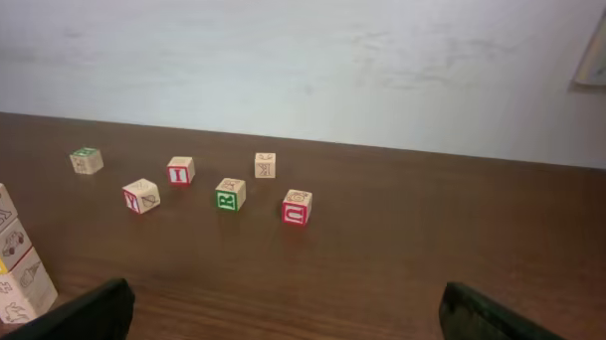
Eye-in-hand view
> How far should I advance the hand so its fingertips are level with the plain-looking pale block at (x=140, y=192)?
Approx. 11.1 inches.
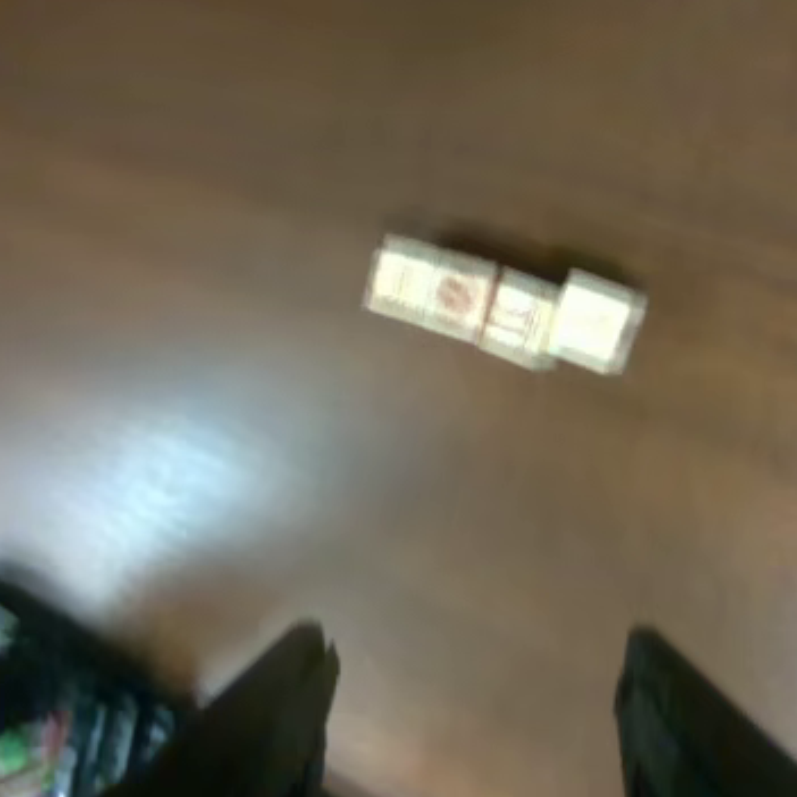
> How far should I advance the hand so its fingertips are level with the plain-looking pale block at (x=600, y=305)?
Approx. 9.1 inches.
